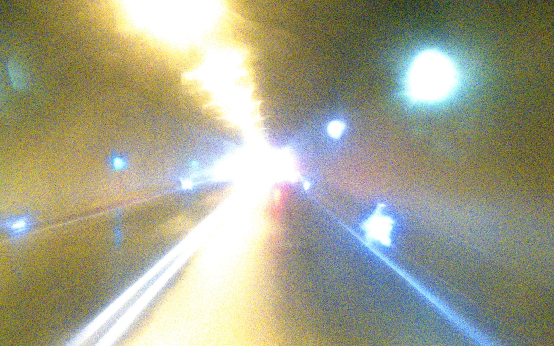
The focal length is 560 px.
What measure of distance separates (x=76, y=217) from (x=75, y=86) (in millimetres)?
5386

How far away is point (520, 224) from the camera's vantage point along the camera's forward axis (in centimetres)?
794

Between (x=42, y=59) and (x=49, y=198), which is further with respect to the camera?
(x=49, y=198)

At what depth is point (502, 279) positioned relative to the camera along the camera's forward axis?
293 inches

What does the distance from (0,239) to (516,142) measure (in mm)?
9225

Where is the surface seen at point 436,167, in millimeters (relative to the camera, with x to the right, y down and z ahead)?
(3535, -118, 12307)

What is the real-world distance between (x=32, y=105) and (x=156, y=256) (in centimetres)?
954

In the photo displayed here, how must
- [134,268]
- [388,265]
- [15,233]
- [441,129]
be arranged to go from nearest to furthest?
[134,268]
[388,265]
[15,233]
[441,129]

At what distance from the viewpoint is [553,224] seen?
7108 millimetres

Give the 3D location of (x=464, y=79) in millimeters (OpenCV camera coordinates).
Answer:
(3516, -1682, 10403)

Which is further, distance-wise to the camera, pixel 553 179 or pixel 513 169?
pixel 513 169

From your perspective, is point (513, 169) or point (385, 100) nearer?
point (513, 169)

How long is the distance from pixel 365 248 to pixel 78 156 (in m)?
12.7

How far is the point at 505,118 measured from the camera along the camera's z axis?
8.72 meters

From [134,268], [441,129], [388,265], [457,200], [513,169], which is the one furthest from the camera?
[441,129]

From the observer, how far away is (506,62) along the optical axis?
859cm

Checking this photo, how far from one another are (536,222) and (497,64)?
260 cm

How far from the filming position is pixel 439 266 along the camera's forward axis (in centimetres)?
742

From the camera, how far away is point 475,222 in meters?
9.54

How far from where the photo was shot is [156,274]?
25.3 feet

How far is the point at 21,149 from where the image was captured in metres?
15.1

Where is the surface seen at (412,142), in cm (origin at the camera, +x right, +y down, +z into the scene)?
(346, -73, 1415)

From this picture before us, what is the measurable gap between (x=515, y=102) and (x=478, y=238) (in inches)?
84.9
